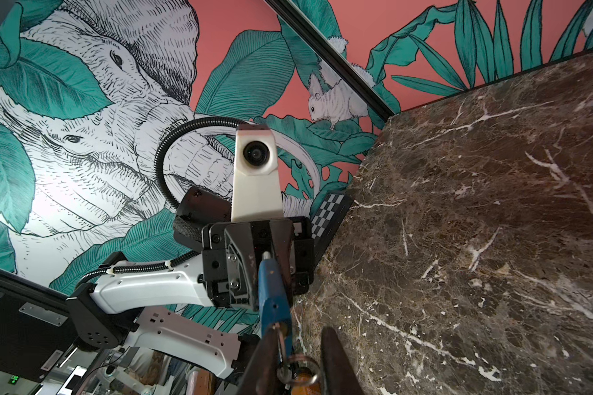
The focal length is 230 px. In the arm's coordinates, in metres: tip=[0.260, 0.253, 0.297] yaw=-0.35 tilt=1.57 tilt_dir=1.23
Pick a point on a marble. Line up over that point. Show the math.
Marble: pixel (467, 289)
Where the gripper would land: below the image
Gap right in the image ≈ 0.041 m
Gap up in the image ≈ 0.170 m
Image right, in the arm's axes = (cos(yaw), sin(yaw)) = (cos(-0.35), sin(-0.35)) = (0.939, -0.343)
Image up, in the arm's axes = (-sin(yaw), cos(yaw)) = (0.343, 0.939)
Move = gap right × image right + gap up × image up = 0.041 × (0.939, -0.343) + 0.170 × (0.343, 0.939) = (0.097, 0.146) m
Goal = tip + move = (0.260, 0.253) + (0.097, 0.146) = (0.357, 0.399) m
Length of the move = √(0.097² + 0.146²) = 0.175 m
Lined up before moving (within 0.02 m)? 0.175 ≥ 0.02, so no
